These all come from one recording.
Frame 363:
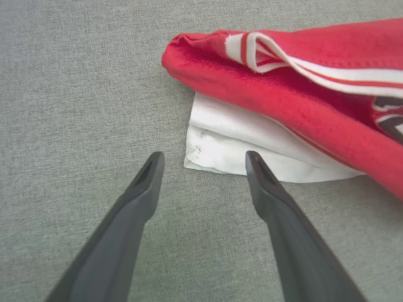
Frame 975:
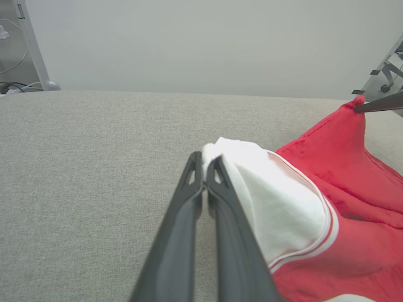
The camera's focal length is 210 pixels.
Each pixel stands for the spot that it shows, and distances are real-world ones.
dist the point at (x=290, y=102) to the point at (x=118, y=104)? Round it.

41 centimeters.

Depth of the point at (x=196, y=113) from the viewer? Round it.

40 centimeters.

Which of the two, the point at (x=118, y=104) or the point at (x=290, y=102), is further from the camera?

The point at (x=290, y=102).

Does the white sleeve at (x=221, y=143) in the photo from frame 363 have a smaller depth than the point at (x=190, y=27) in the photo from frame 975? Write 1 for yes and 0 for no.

1

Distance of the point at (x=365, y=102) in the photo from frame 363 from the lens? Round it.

11 centimeters.

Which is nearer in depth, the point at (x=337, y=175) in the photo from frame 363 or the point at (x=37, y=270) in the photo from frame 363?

The point at (x=37, y=270) in the photo from frame 363.

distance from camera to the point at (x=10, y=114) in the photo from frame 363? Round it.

12 centimeters.

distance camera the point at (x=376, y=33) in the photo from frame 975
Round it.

68 centimeters.

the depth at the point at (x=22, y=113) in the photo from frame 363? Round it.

12 centimeters.

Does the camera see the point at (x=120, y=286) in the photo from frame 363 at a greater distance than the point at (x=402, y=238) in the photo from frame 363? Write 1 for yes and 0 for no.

0

